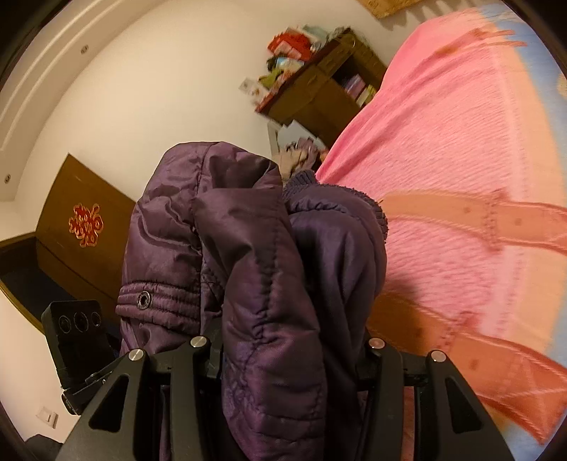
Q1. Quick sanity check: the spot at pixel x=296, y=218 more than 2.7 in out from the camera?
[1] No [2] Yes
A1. [2] Yes

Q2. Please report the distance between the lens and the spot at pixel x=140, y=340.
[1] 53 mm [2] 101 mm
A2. [2] 101 mm

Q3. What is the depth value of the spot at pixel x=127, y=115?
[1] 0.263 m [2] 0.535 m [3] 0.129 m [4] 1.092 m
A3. [4] 1.092 m

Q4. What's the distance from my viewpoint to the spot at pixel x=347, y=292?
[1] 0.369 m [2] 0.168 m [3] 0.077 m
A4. [3] 0.077 m

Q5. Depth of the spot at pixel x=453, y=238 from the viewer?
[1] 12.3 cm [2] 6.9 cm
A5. [1] 12.3 cm

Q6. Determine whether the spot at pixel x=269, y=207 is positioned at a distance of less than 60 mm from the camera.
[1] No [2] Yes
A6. [1] No

